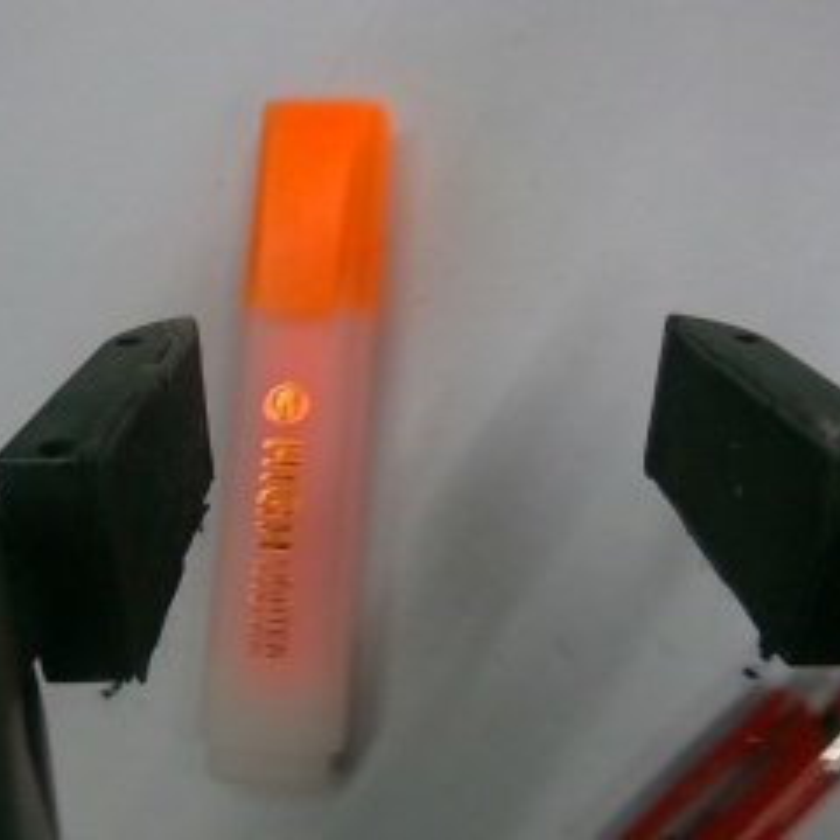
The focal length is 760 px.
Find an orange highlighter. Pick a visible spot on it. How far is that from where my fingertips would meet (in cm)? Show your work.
Where the fingertips would meet: at (426, 388), depth: about 10.8 cm
Orange highlighter: at (302, 411), depth: about 13.0 cm
Forward = object depth - fingertip depth = 13.0 - 10.8 = 2.2 cm
Right of the fingertips: about -2.0 cm
Down from the fingertips: about 0.3 cm
Distance = sqrt(forward^2 + right^2 + down^2) = sqrt(2.2^2 + (-2.0)^2 + 0.3^2) = 3.0 cm
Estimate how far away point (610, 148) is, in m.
0.14
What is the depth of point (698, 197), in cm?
13.9
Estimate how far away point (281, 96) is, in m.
0.15
